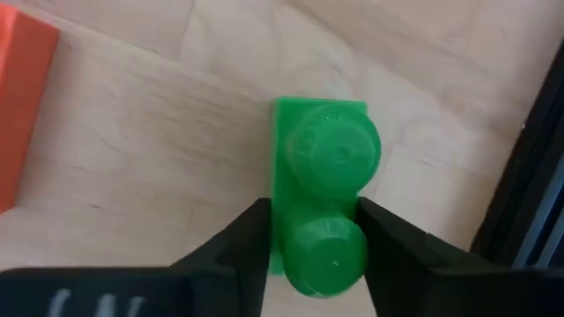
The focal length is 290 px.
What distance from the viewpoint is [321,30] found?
107 mm

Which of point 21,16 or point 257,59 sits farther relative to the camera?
point 257,59

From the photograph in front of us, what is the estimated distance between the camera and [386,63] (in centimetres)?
11.5

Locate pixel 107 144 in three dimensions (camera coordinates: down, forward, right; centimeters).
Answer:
(-0.5, 10.0, -6.2)

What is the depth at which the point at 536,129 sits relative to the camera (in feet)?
0.418

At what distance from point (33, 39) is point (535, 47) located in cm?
19.1

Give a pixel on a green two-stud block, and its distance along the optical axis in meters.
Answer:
[322,190], 0.082 meters

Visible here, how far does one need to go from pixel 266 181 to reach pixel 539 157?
0.404ft

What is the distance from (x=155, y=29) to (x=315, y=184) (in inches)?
2.98

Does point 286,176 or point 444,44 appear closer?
point 286,176

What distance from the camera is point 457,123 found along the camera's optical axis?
4.95 inches

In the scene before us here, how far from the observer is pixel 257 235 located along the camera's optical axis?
0.075m

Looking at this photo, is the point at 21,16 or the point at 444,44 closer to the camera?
the point at 21,16

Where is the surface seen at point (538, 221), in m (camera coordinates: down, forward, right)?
(0.027, 0.126, 0.114)

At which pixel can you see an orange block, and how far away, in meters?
(21, 97), 0.085 meters

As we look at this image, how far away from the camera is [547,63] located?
0.128 metres

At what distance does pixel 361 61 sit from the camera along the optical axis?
0.112m

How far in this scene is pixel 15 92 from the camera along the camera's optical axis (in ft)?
0.269

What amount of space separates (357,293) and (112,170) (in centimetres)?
11.6

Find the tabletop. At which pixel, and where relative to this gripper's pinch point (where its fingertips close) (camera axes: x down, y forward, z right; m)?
(132, 132), offset (-0.028, -0.008, -0.064)
